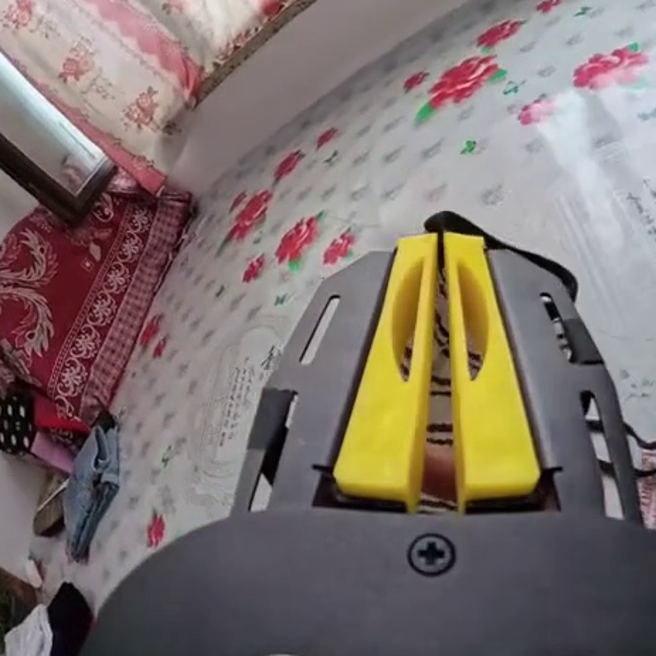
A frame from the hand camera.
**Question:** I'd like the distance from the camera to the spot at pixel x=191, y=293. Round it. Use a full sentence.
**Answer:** The distance from the camera to the spot at pixel x=191, y=293 is 158 centimetres.

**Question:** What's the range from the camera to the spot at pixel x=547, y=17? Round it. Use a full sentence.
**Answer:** Relative to the camera, the spot at pixel x=547, y=17 sits at a depth of 83 centimetres.

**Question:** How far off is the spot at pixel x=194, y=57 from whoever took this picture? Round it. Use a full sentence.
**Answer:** The spot at pixel x=194, y=57 lies at roughly 148 centimetres from the camera.

